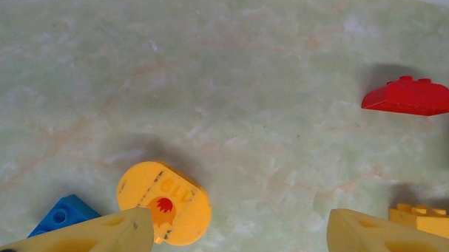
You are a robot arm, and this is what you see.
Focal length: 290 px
Would nudging the camera rightward bring the blue brick at (69, 210) closer to the middle of the view?

no

Coming at the blue brick at (69, 210) from the side opposite the gripper: is that from the right or left in the image?

left

